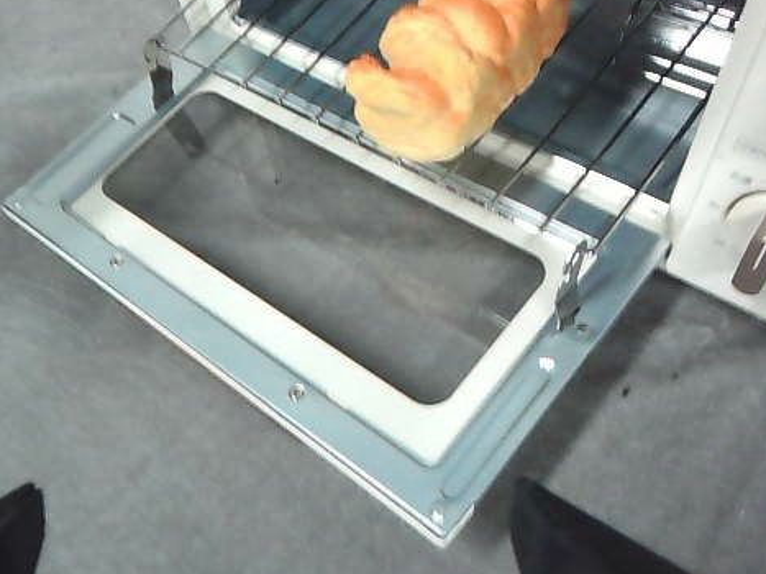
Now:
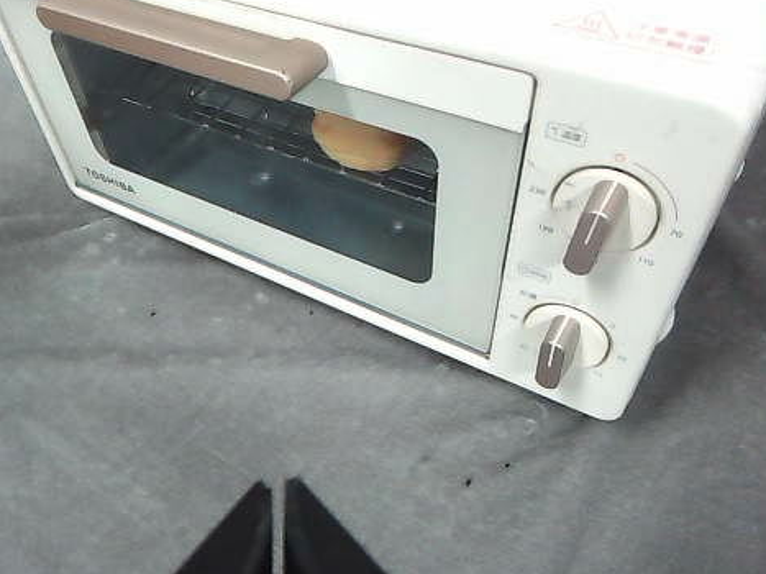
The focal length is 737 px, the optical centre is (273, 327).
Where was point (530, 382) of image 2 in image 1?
[722, 286]
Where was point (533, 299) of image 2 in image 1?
[747, 184]
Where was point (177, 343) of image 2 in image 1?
[302, 217]
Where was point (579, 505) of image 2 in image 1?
[758, 430]
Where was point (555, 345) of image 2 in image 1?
out of view
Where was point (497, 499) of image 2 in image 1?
[658, 414]
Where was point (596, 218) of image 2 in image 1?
out of view
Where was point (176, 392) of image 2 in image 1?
[298, 270]
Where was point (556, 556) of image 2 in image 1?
[723, 484]
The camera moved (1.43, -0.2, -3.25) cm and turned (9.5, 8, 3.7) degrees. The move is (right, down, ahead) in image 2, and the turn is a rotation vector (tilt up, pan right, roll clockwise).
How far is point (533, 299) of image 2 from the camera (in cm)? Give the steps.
In image 1: (747, 184)
Lens distortion: small
Without the rotation = (747, 184) rotated by (-9.5, -8, -3.7) degrees = (600, 290)
Parallax in x = 600 - 533 = 67 px
Pixels from centre = 600 - 273 = 327 px
Depth = (focal length * move right - pixels from centre * move ahead) / parallax = (737 * 1.43 - 327 * (-3.25)) / 67 = (1053.91 - (-1062.75)) / 67 = 2116.66 / 67 = 31.6 cm
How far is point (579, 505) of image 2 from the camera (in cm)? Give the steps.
In image 1: (758, 430)
Lens distortion: small
Without the rotation = (758, 430) rotated by (-9.5, -8, -3.7) degrees = (644, 518)
Parallax in x = 644 - 579 = 65 px
Pixels from centre = 644 - 273 = 371 px
Depth = (focal length * move right - pixels from centre * move ahead) / parallax = (737 * 1.43 - 371 * (-3.25)) / 65 = (1053.91 - (-1205.75)) / 65 = 2259.66 / 65 = 34.8 cm
